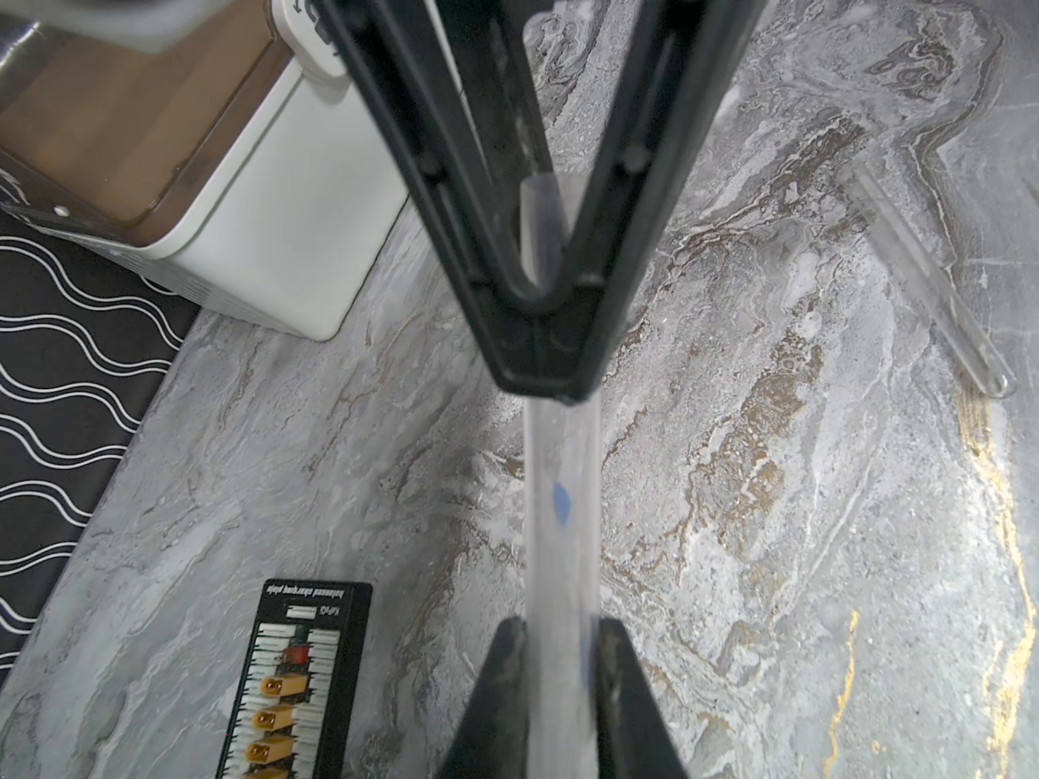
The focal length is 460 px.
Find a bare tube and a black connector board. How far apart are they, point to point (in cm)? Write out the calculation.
Bare tube: at (919, 278), depth ≈ 25.3 cm
Black connector board: at (299, 704), depth ≈ 25.2 cm
Offset across the image ≈ 40.5 cm
Depth offset = 25.3 - 25.2 = 0.1 cm
Distance = √(offset across the image² + depth offset²) = √(40.5² + 0.1²) = 40.5 cm
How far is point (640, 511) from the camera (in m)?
0.252
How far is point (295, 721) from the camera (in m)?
0.249
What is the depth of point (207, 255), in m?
0.273
